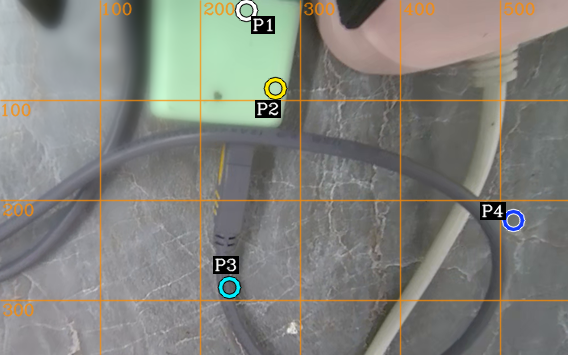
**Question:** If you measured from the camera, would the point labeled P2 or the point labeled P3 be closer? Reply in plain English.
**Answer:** Between the point labeled P3 and the point labeled P2, the nearer to the camera turns out to be the point labeled P2.

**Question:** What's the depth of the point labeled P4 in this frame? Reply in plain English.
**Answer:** The distance from the camera to the point labeled P4 is 174 mm.

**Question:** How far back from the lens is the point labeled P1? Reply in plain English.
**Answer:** The photo places the point labeled P1 at a depth of 107 mm.

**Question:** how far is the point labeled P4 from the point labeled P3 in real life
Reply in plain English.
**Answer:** Going straight from the point labeled P3 to the point labeled P4 covers 119 mm.

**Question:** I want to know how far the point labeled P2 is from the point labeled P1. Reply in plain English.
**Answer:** The point labeled P1 lies at a distance from the point labeled P2 of about 21 mm.

